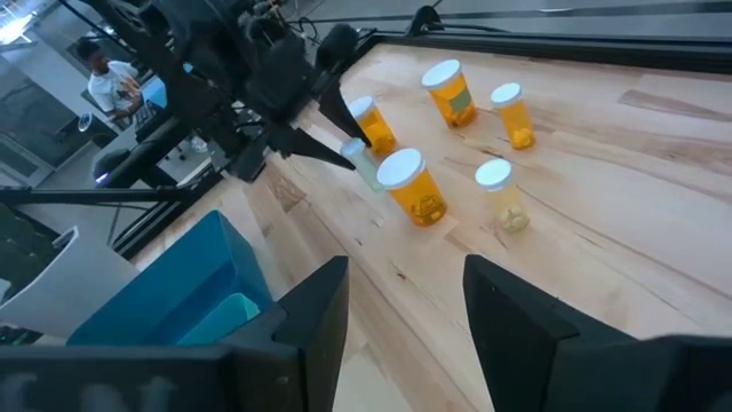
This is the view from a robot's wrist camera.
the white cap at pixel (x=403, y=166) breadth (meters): 0.043
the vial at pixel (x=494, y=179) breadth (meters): 0.022
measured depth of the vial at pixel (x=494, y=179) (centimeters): 27.4
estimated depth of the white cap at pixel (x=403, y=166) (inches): 13.2
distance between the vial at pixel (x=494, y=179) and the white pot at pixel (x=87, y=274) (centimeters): 53.5
